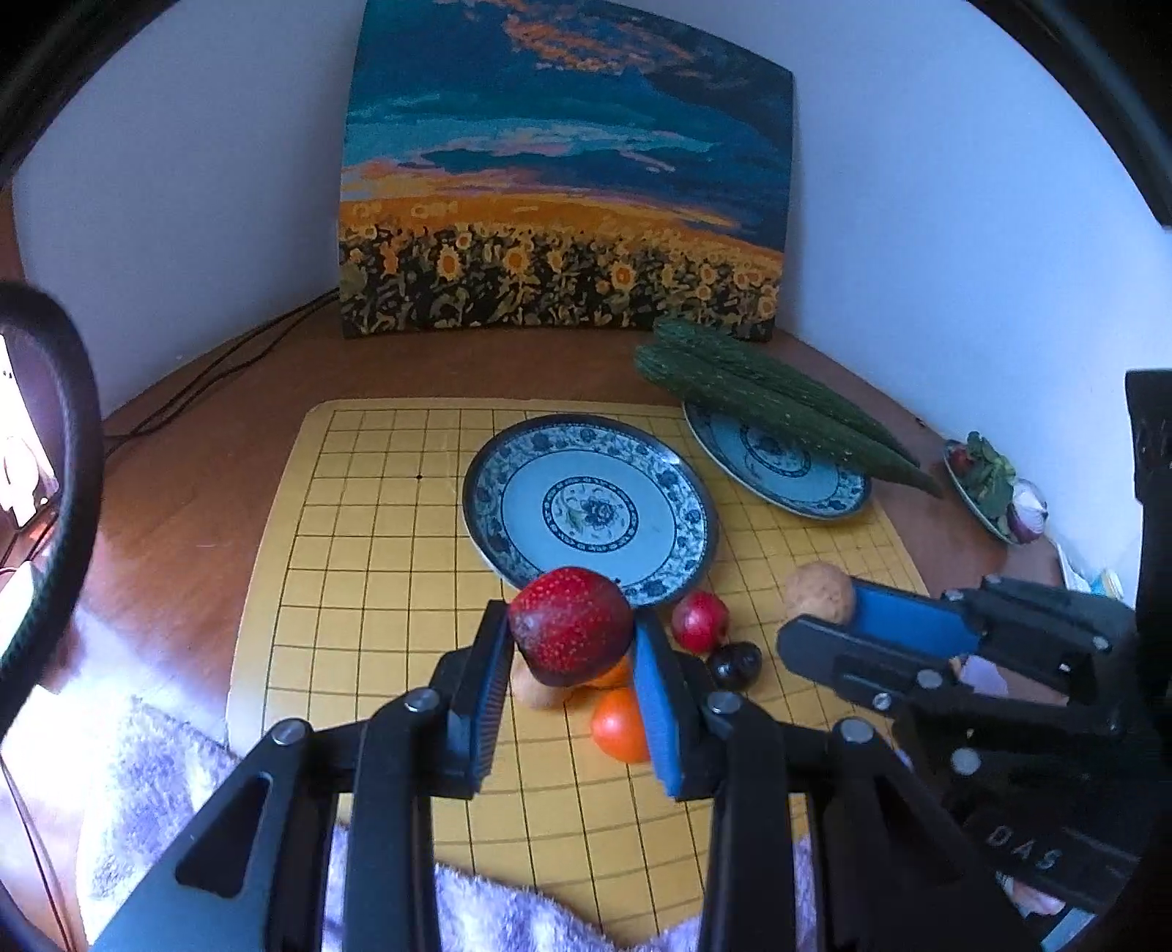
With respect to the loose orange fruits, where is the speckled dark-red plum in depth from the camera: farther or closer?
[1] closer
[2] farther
1
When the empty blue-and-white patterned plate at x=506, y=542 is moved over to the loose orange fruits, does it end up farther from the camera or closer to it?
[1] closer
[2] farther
1
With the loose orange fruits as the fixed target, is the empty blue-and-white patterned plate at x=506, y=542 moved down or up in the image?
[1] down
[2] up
1
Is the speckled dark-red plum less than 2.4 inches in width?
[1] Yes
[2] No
1
